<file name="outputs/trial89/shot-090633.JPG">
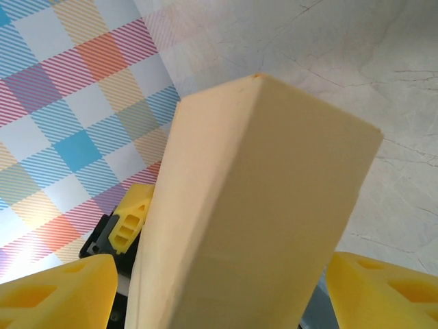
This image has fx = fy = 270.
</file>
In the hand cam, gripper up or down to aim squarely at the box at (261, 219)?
up
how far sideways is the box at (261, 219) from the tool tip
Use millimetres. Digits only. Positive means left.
-11
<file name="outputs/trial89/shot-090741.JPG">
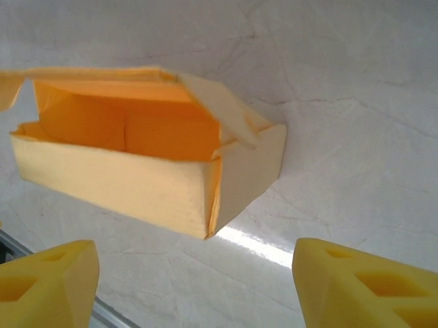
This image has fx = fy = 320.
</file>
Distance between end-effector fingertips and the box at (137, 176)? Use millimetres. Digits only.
69
